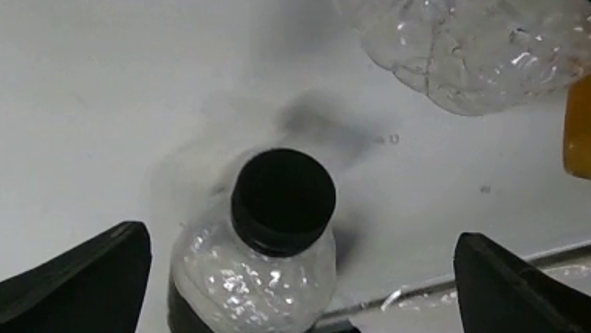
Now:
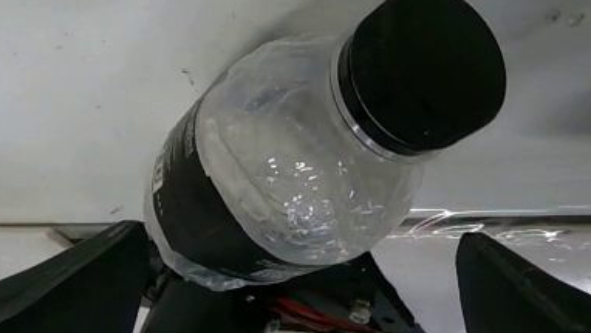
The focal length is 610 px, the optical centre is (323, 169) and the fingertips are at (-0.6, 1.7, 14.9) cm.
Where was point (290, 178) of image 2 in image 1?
[223, 288]
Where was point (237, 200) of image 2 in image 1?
[202, 310]
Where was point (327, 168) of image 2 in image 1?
[243, 276]
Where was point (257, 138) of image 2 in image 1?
[201, 267]
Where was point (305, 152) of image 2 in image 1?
[228, 269]
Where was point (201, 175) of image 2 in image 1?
[180, 298]
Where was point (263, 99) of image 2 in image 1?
[202, 240]
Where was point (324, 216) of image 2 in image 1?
[255, 309]
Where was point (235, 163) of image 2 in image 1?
[194, 286]
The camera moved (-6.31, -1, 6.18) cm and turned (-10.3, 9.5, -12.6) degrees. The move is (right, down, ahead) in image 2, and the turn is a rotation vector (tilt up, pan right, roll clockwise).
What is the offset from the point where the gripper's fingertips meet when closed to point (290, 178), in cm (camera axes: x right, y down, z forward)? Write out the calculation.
In image 1: (223, 288)
Lens distortion: small
With the camera's turn undone = (223, 288) rotated by (10.3, -9.5, 12.6) degrees = (106, 144)
Parallax in x = 106 - 290 = -184 px
Pixels from centre = 106 - 323 = -217 px
Depth = (focal length × move right - pixels from centre × move ahead) / parallax = (610 × (-6.31) - (-217) × 6.18) / (-184) = (-3849.1 - (-1341.06)) / (-184) = -2508.04 / (-184) = 13.6 cm
Right of the camera = (x - centre x) × depth / focal length = (290 - 323) × 13.6 / 610 = -0.7 cm
Down from the camera = (y - centre y) × depth / focal length = (178 - 169) × 13.6 / 610 = 0.2 cm
Offset = (right, down, depth) - fingertips = (-0.7, 0.2, 13.6) - (-0.6, 1.7, 14.9) = (-0.1, -1.5, -1.3) cm
Between the fingers? no
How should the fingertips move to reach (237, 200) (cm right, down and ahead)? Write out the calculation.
In image 1: (202, 310)
Lens distortion: small
With the camera's turn undone = (202, 310) rotated by (10.3, -9.5, 12.6) degrees = (80, 161)
Parallax in x = 80 - 237 = -157 px
Pixels from centre = 80 - 323 = -243 px
Depth = (focal length × move right - pixels from centre × move ahead) / parallax = (610 × (-6.31) - (-243) × 6.18) / (-157) = (-3849.1 - (-1501.74)) / (-157) = -2347.36 / (-157) = 15.0 cm
Right of the camera = (x - centre x) × depth / focal length = (237 - 323) × 15.0 / 610 = -2.1 cm
Down from the camera = (y - centre y) × depth / focal length = (200 - 169) × 15.0 / 610 = 0.8 cm
Offset = (right, down, depth) - fingertips = (-2.1, 0.8, 15.0) - (-0.6, 1.7, 14.9) = (-1.5, -0.9, 0.1) cm
Between the fingers? maybe
